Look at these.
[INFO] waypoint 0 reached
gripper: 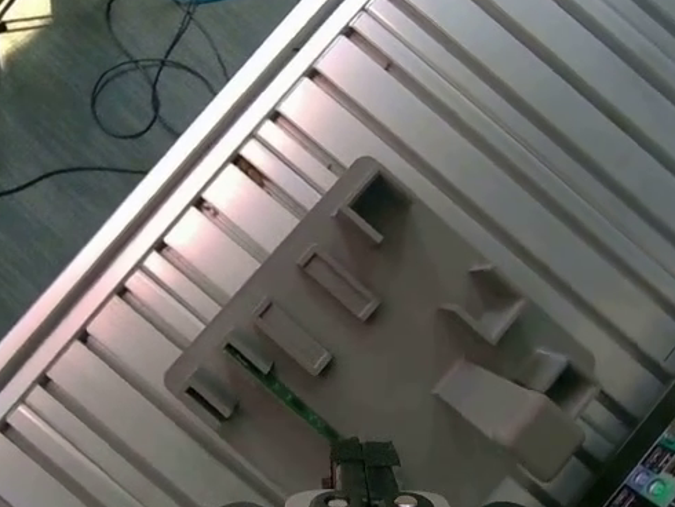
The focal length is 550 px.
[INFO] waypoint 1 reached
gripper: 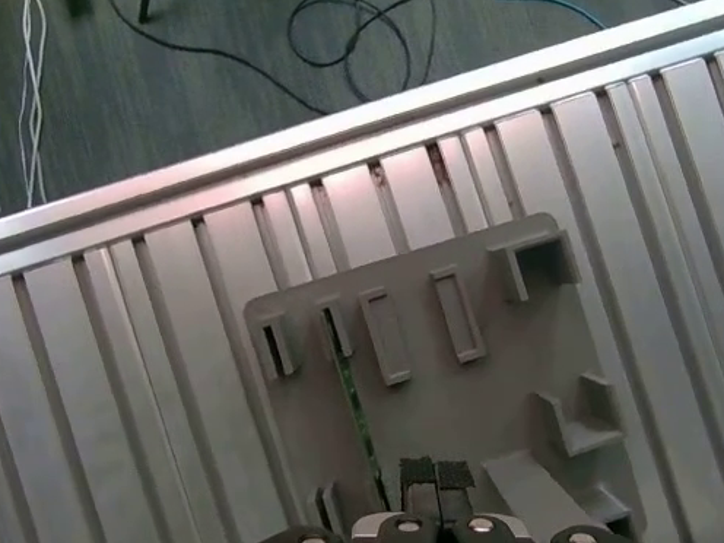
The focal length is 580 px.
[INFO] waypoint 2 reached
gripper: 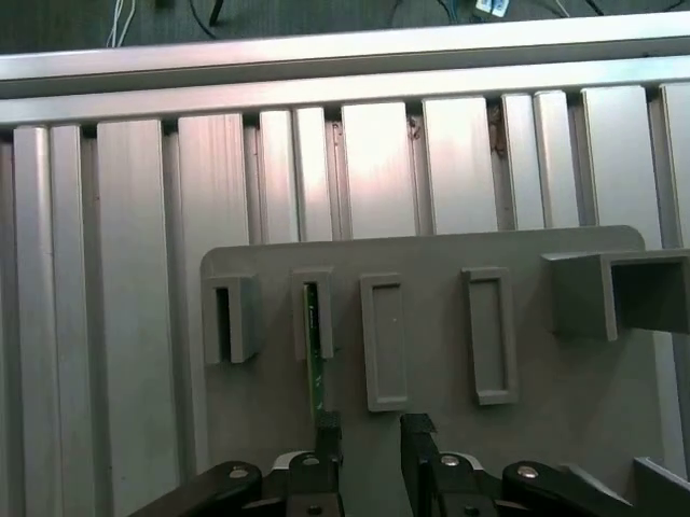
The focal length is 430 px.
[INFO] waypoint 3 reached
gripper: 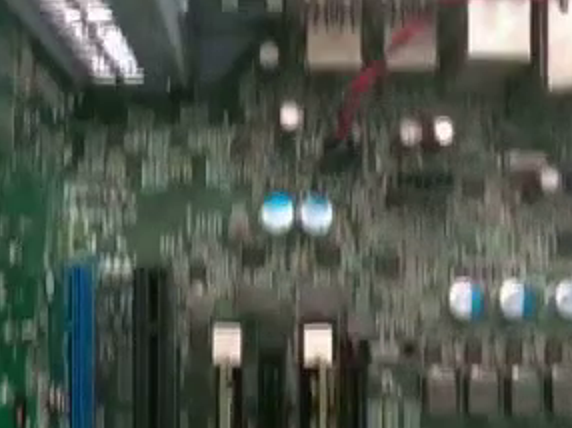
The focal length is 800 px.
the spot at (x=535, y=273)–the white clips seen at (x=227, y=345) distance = 8.1 centimeters.
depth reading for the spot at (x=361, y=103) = 20.2 centimeters.
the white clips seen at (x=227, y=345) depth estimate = 17.8 centimeters.
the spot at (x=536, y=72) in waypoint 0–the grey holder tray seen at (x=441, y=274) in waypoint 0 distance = 16.0 centimeters.
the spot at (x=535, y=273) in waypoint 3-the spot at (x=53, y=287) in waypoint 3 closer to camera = The spot at (x=53, y=287) in waypoint 3.
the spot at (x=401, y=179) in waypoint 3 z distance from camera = 19.7 centimeters.
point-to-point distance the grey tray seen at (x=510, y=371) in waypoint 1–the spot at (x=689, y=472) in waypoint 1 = 13.9 centimeters.
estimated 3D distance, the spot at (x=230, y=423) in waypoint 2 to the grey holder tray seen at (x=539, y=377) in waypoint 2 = 14.1 centimeters.
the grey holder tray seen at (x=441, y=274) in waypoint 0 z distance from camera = 36.9 centimeters.
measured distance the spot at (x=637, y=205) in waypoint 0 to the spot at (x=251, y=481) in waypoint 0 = 32.9 centimeters.
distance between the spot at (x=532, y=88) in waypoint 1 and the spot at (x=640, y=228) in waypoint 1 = 11.8 centimeters.
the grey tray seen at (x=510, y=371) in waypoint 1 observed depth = 36.2 centimeters.
